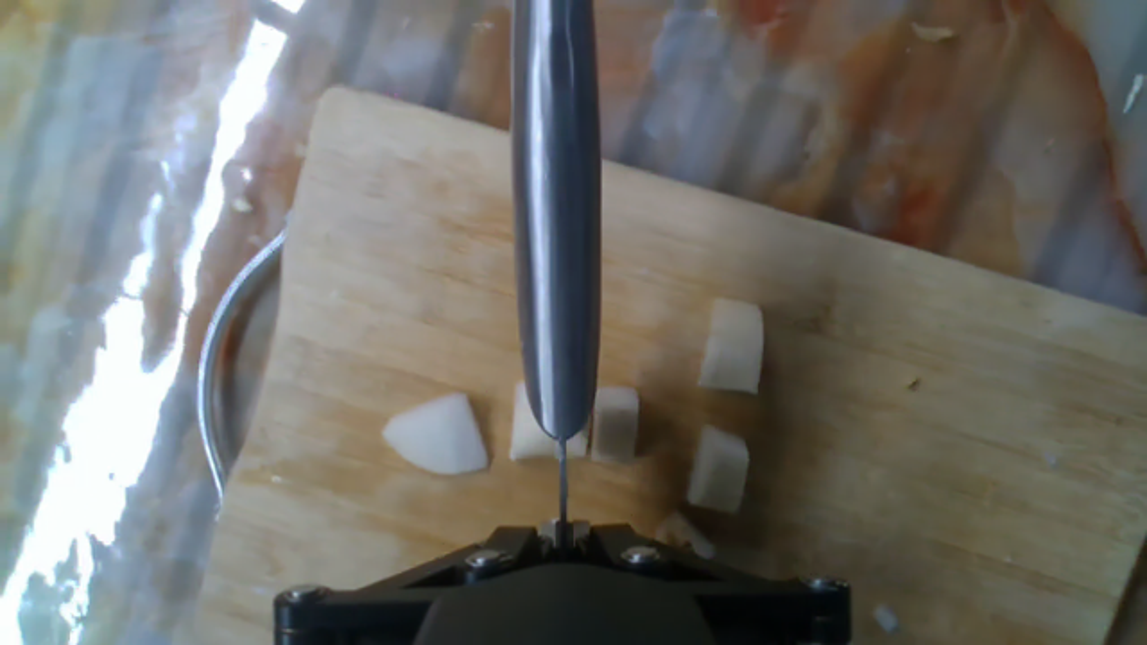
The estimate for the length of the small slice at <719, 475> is 2.7 centimeters.
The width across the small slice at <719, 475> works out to 1.9 centimeters.
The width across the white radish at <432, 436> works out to 3.2 centimeters.
